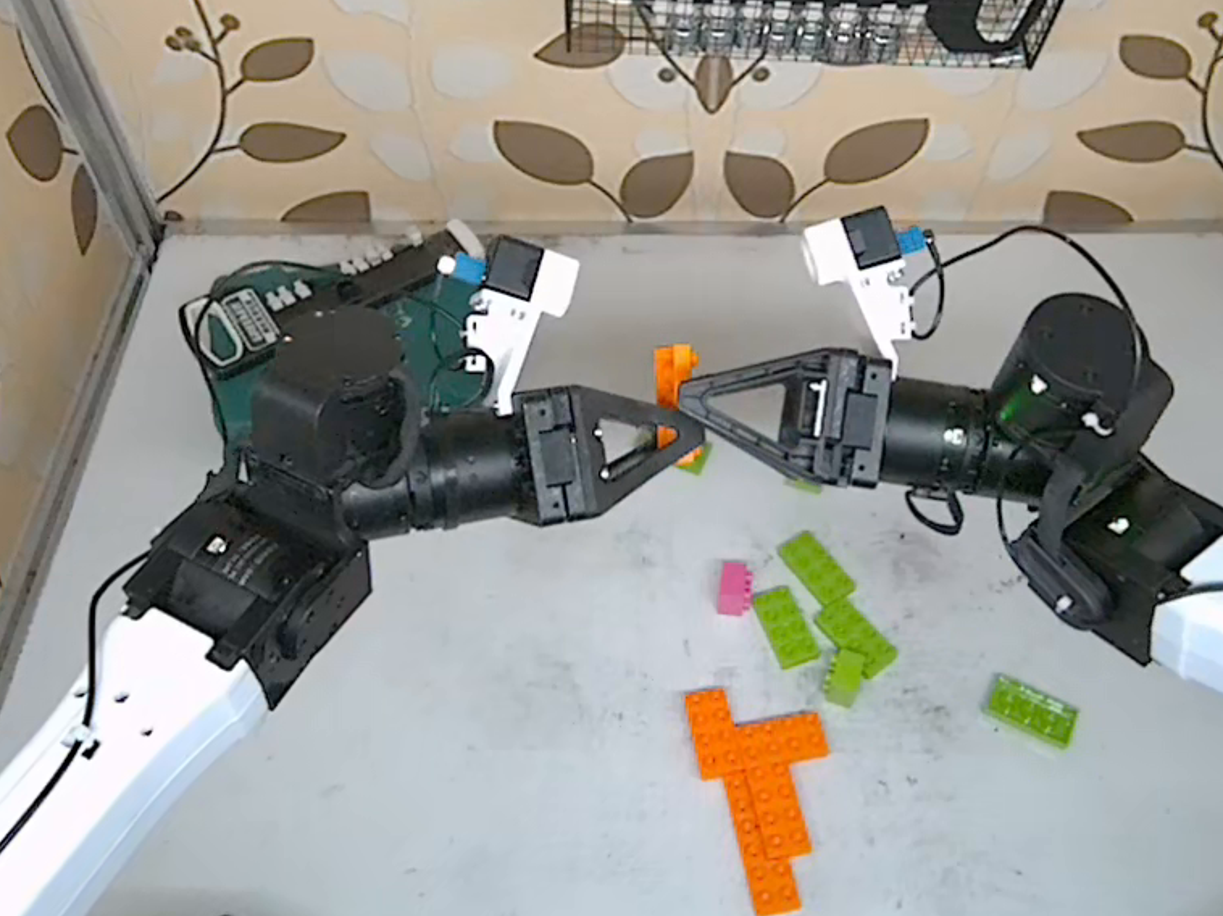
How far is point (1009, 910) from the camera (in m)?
0.822
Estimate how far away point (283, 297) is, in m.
1.087
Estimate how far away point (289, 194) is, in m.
1.241
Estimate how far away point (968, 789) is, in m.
0.877
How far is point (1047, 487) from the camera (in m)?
0.569
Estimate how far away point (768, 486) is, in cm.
104.0
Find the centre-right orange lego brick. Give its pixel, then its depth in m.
(780, 821), 0.845 m
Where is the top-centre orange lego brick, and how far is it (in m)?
(763, 744), 0.874 m
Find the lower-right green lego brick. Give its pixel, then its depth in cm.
(1036, 713), 90.4 cm
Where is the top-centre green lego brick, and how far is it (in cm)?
(807, 557), 99.3 cm
